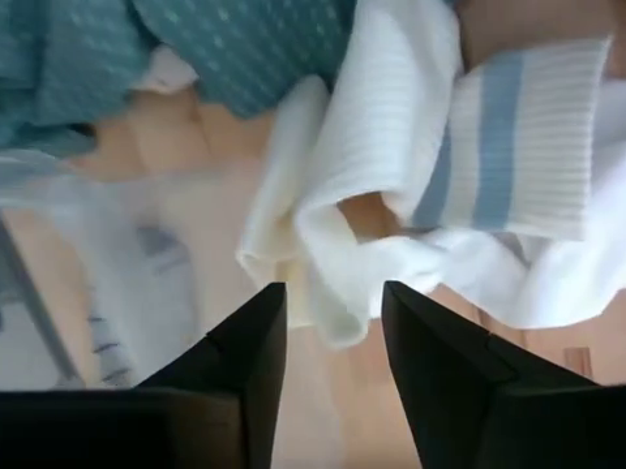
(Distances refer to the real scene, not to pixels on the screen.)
distance between the spot at pixel x=284, y=155 and the spot at pixel x=389, y=141 ... 4.2 centimetres
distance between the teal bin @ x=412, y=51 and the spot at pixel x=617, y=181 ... Not visible
depth to the white cloth @ x=461, y=170 ... 18.2 centimetres
